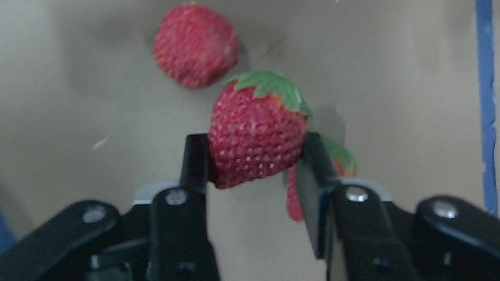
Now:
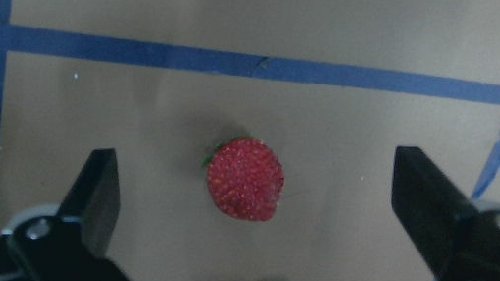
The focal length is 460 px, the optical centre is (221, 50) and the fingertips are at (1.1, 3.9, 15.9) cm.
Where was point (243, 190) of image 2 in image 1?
[185, 52]
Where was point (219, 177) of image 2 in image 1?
[163, 53]
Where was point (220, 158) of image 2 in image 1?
[156, 36]
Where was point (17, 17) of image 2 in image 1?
out of view
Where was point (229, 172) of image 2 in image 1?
[168, 43]
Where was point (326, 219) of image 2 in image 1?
[313, 57]
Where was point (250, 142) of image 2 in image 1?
[179, 8]
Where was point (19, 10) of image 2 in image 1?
out of view
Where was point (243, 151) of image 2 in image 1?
[173, 19]
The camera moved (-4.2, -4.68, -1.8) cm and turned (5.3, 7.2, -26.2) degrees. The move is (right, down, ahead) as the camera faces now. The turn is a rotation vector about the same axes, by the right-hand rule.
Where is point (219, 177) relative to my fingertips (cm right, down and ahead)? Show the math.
In image 1: (163, 53)
Lens distortion: small
Without the rotation = (163, 53) rotated by (-5.3, -7.2, 26.2) degrees = (100, 55)
Shift in y = 55 - 177 = -122 px
Pixels from centre = 55 - 50 = 5 px
Depth = (focal length × move down - pixels from centre × move ahead) / shift = (460 × (-4.68) - 5 × (-1.8)) / (-122) = (-2152.8 - (-9)) / (-122) = -2143.8 / (-122) = 17.6 cm
Right of the camera = (x - centre x) × depth / focal length = (219 - 221) × 17.6 / 460 = -0.1 cm
Down from the camera = (y - centre y) × depth / focal length = (177 - 50) × 17.6 / 460 = 4.9 cm
From the fingertips = (right, down, depth) - fingertips = (-0.1, 4.9, 17.6) - (1.1, 3.9, 15.9) = (-1.2, 1.0, 1.7) cm
Between the fingers? maybe
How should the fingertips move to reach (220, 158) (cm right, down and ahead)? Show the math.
In image 1: (156, 36)
Lens distortion: small
Without the rotation = (156, 36) rotated by (-5.3, -7.2, 26.2) degrees = (101, 36)
Shift in y = 36 - 158 = -122 px
Pixels from centre = 36 - 50 = -14 px
Depth = (focal length × move down - pixels from centre × move ahead) / shift = (460 × (-4.68) - (-14) × (-1.8)) / (-122) = (-2152.8 - 25.2) / (-122) = -2178 / (-122) = 17.9 cm
Right of the camera = (x - centre x) × depth / focal length = (220 - 221) × 17.9 / 460 = 0.0 cm
Down from the camera = (y - centre y) × depth / focal length = (158 - 50) × 17.9 / 460 = 4.2 cm
From the fingertips = (right, down, depth) - fingertips = (0.0, 4.2, 17.9) - (1.1, 3.9, 15.9) = (-1.1, 0.3, 2.0) cm
Between the fingers? no
